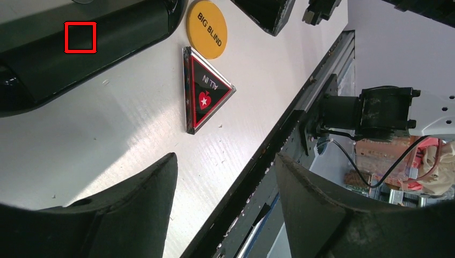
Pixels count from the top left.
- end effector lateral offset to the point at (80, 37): Left by 0.070 m
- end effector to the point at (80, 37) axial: 0.024 m
